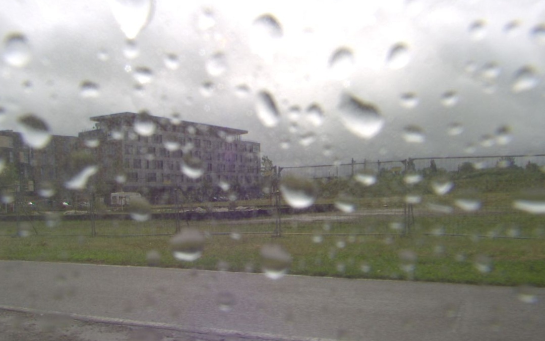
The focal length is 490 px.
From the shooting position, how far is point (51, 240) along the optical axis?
48.1ft

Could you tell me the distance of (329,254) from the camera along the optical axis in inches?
382

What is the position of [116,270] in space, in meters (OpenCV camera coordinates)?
(-2.87, 1.75, 8.74)

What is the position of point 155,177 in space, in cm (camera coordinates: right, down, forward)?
(-382, 20, 1583)

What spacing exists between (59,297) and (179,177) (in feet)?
29.3

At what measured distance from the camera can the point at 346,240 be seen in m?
11.8

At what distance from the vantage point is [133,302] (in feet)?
21.1

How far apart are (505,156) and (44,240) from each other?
13.0 meters

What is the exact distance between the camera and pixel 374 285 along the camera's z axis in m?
6.99

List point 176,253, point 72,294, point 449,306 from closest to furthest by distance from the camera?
point 449,306, point 72,294, point 176,253

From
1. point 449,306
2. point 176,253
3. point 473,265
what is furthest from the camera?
point 176,253

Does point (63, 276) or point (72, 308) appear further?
point (63, 276)

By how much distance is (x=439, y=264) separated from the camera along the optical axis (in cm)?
838

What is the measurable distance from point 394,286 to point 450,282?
0.80 meters

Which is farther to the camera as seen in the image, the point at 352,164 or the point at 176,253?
the point at 352,164

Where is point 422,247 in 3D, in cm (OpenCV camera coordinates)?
(309, 154, 1048)

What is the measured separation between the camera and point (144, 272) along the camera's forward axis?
8487 mm

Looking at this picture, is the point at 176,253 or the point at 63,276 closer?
the point at 63,276

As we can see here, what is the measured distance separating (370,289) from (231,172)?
28.0 ft

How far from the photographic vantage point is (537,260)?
837cm

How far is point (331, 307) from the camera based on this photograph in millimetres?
5881

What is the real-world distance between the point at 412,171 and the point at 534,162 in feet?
8.67

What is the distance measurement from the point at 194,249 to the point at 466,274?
6.03m
